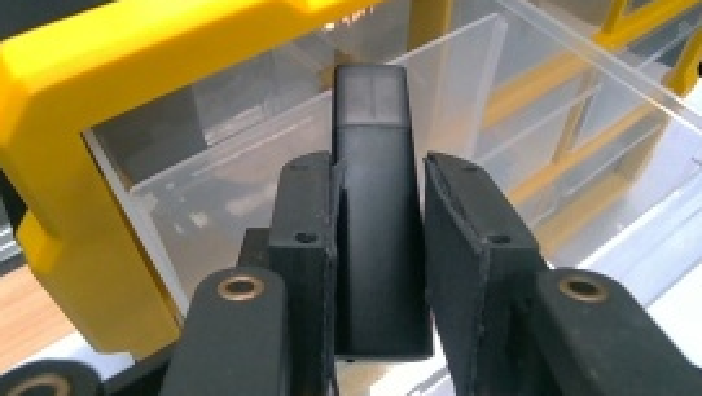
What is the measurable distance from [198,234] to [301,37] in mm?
59

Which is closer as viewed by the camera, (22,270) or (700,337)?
(700,337)

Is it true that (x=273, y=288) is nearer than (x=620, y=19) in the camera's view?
Yes

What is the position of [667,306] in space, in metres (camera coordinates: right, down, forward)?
(0.231, 0.079, 0.427)

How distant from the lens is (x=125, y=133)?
130mm

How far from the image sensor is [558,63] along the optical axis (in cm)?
15.5

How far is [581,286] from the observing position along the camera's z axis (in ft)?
0.245

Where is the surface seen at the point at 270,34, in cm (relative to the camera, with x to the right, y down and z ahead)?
(-1.9, -3.9, 13.2)

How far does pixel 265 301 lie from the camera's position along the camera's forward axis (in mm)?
69

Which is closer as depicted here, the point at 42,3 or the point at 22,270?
the point at 42,3

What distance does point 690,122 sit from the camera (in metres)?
0.129

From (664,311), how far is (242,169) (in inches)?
15.88

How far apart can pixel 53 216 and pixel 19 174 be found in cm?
1.4

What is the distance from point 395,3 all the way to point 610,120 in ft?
0.234

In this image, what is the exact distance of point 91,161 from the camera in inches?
4.83

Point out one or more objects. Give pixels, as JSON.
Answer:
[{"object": "small black block", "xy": [369, 117]}, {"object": "open clear drawer", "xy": [602, 117]}]

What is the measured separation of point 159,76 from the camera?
12.0 centimetres

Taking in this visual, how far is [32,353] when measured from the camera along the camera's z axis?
415mm
